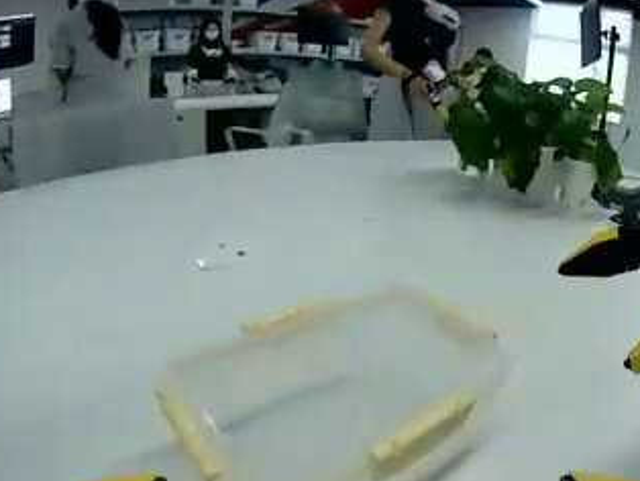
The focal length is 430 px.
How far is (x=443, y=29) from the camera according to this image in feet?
4.928

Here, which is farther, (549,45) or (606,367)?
(549,45)

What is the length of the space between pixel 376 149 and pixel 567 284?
814mm

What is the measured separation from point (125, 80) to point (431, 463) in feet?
8.231

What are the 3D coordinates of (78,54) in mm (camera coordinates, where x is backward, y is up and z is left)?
(-1908, 1012, 1327)

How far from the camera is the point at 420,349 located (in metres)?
0.340

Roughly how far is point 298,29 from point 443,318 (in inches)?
175.35

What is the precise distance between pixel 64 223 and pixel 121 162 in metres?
0.401

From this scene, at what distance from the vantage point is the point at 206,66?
4316 millimetres

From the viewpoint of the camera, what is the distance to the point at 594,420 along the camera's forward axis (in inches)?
9.88

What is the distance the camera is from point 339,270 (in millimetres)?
475

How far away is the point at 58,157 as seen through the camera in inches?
34.44

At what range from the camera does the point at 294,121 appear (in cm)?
266.0

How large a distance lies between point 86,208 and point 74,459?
547mm

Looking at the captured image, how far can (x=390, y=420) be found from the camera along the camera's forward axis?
264mm

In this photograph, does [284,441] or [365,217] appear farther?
[365,217]

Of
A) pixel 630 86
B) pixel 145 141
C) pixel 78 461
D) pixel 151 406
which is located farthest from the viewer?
pixel 630 86

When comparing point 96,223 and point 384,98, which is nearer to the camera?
point 96,223

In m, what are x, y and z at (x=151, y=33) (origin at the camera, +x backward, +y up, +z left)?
(-4.628, 2.554, 2.141)

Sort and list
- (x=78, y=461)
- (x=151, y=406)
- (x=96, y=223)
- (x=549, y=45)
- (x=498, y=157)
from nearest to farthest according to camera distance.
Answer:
(x=78, y=461) < (x=151, y=406) < (x=96, y=223) < (x=498, y=157) < (x=549, y=45)

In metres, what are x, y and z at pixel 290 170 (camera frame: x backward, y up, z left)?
(-0.915, 0.150, 0.065)

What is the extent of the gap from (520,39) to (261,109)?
14.898 ft

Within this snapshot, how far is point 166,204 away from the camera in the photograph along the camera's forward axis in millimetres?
685
